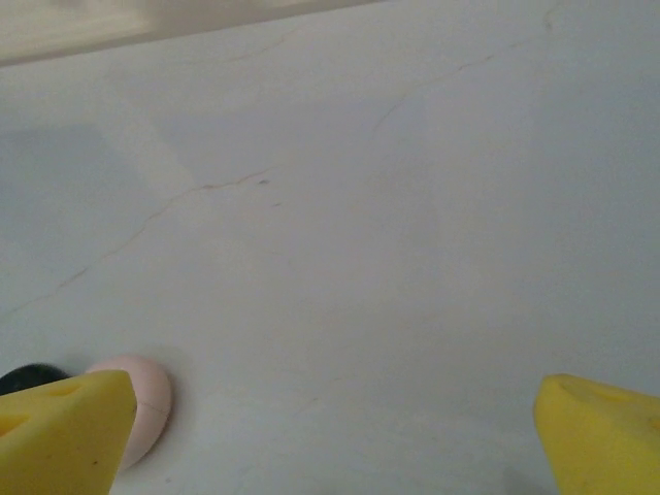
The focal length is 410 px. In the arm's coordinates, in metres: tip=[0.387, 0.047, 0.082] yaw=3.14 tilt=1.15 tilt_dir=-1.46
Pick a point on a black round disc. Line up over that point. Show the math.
Black round disc: at (33, 375)
Going straight down, the gripper lands at: (381, 456)
Offset right in the picture ≈ -0.159 m
Offset up in the picture ≈ 0.037 m
Picture right, in the arm's axes = (cos(yaw), sin(yaw)) = (cos(3.14), sin(3.14)) = (-1.000, 0.002)
Picture up, in the arm's axes = (-sin(yaw), cos(yaw)) = (-0.002, -1.000)
Move = offset right × picture right + offset up × picture up = -0.159 × (-1.000, 0.002) + 0.037 × (-0.002, -1.000) = (0.159, -0.037) m
Goal = tip + move = (0.387, 0.047) + (0.159, -0.037) = (0.546, 0.010) m
Length of the move = √(0.159² + (-0.037)²) = 0.163 m
Lined up before the move (within 0.02 m)? 0.163 ≥ 0.02, so no
